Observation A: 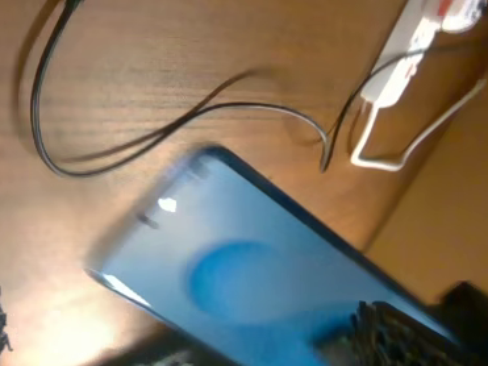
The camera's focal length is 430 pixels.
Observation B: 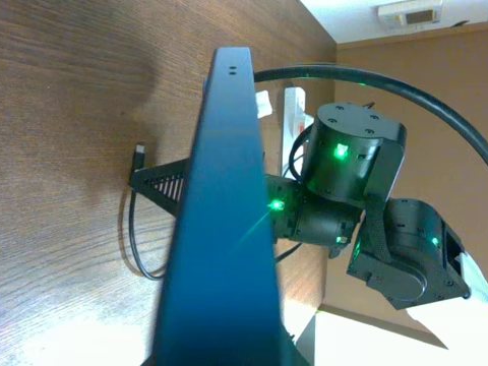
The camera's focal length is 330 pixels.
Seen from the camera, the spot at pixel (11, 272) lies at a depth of 229 mm.
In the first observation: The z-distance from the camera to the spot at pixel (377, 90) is 519 mm.
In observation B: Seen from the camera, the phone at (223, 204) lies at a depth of 64 mm.
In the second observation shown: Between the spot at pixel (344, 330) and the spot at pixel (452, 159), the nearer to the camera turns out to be the spot at pixel (452, 159).
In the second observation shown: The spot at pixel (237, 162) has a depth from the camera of 75 mm.
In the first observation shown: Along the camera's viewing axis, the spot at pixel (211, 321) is 167 mm out.
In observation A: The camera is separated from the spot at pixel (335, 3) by 393 mm.
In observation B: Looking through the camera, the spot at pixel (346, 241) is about 282 mm away.
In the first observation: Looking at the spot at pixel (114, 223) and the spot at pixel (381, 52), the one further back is the spot at pixel (381, 52).
